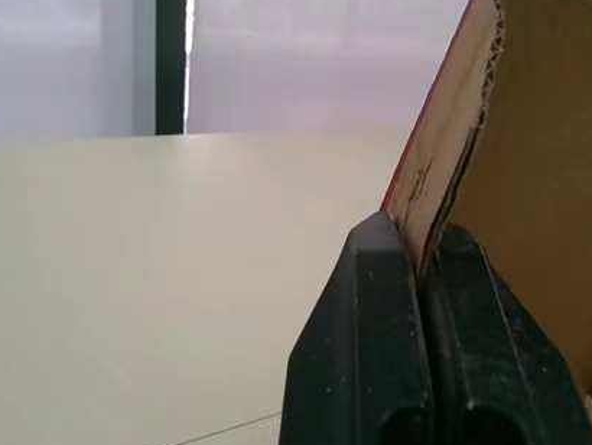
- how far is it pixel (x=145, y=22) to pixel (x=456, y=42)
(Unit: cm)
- 67.3cm
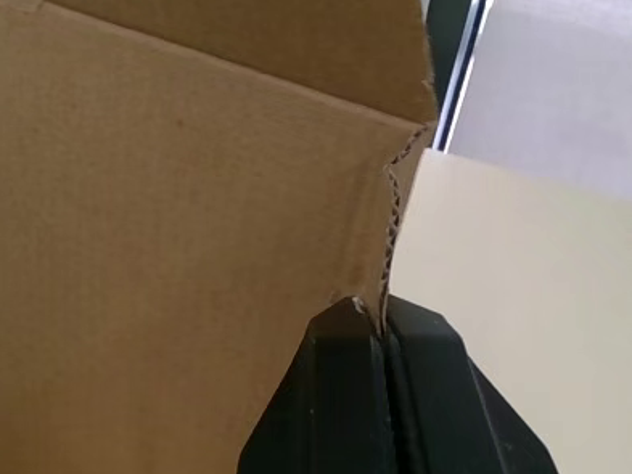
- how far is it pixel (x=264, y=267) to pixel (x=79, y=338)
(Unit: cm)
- 5.7cm
